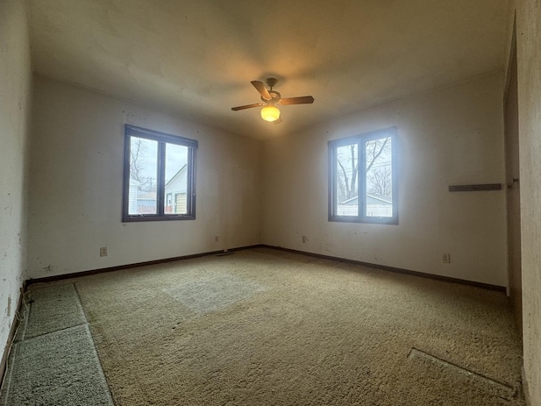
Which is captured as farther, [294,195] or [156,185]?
[294,195]

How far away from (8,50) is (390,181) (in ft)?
13.2

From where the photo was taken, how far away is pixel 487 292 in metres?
2.49

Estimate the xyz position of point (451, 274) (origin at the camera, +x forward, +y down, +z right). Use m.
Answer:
(2.83, 0.91, 2.29)

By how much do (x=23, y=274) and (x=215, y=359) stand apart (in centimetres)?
252

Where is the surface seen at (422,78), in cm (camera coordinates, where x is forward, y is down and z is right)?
(276, -155, 188)

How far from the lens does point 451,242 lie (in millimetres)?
2844

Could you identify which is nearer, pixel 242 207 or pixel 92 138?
pixel 92 138

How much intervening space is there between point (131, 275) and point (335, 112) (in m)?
4.00

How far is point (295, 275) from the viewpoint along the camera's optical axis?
3.13 meters

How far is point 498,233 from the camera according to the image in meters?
2.55

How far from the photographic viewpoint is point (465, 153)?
2.78m

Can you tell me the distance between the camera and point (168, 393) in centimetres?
115

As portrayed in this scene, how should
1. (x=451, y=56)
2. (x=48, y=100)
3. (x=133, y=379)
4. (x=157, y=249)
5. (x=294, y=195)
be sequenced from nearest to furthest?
(x=133, y=379), (x=451, y=56), (x=48, y=100), (x=157, y=249), (x=294, y=195)

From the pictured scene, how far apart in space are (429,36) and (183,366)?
330 cm

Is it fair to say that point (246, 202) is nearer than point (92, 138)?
No

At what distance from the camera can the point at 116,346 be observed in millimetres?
1524

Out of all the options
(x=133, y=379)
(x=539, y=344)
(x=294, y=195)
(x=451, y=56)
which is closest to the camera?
(x=539, y=344)

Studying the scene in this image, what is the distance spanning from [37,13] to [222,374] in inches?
123

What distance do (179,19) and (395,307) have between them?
3.25 meters

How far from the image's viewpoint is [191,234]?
4.18 meters

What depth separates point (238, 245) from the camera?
4988mm

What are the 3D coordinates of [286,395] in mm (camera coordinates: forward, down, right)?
(1135, 975, 80)
